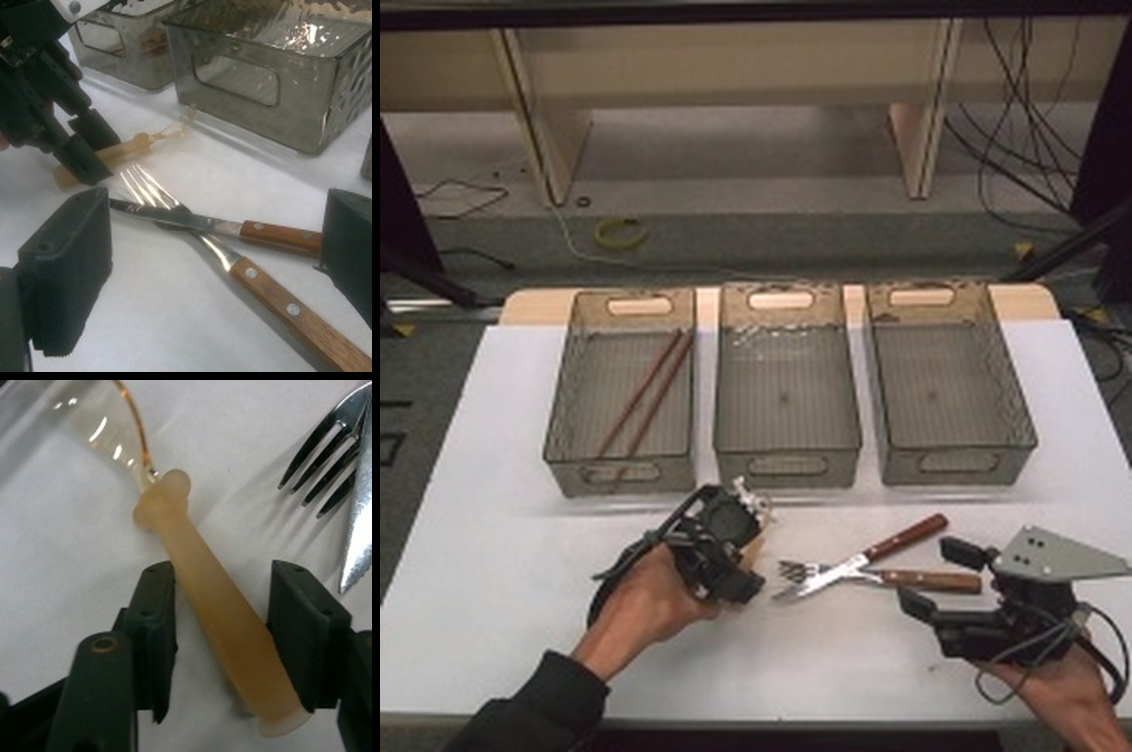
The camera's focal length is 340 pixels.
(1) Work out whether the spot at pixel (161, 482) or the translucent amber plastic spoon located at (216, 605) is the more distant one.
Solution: spot at pixel (161, 482)
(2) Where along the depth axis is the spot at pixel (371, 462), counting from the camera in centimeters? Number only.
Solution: 10.9
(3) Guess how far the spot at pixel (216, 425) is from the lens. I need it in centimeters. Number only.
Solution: 11.6
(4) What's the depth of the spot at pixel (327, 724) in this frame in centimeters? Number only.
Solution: 9.9
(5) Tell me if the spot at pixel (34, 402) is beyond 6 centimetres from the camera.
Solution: Yes
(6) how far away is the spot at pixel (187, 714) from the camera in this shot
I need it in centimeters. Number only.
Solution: 10.7
